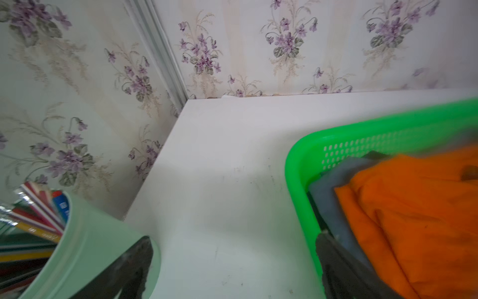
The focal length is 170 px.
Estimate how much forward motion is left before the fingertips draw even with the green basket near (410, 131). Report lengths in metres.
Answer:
In the gripper's forward direction, the gap from the tips to the green basket near (410, 131) measures 0.149 m.
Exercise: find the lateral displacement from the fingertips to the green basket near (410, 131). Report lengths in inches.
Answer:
Lining my fingers up with the green basket near (410, 131) takes a sideways move of 9.3 in to the right.
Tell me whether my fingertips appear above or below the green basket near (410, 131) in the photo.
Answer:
In the photo, the fingertips are below the green basket near (410, 131).
